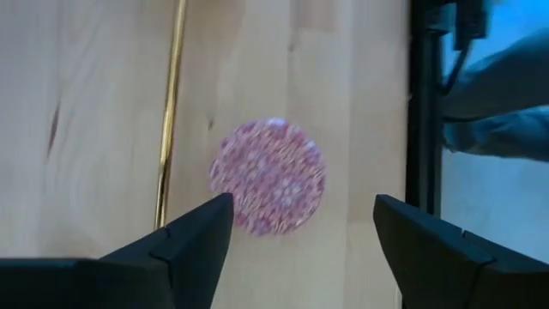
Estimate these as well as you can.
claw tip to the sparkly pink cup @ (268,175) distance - 3.8 centimeters
